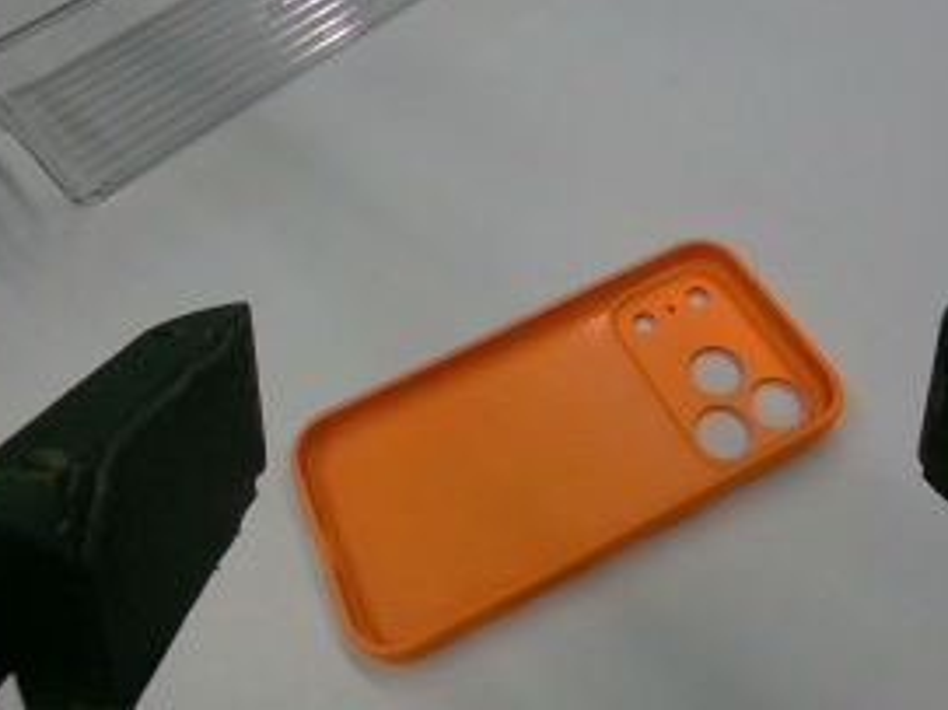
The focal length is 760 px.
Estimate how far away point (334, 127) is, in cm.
31.5
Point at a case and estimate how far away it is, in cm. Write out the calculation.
Location: (571, 438)
Opposite edges: (324, 559), (786, 311)
Size in the image = √((786 − 324)² + (559 − 311)²) = 524 px
Real size ≈ 15.5 cm
Depth = focal length × real size ÷ size in the image = 760 × 15.5 ÷ 524 = 22.5 cm
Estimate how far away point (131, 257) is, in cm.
28.3
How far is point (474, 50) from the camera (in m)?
0.336
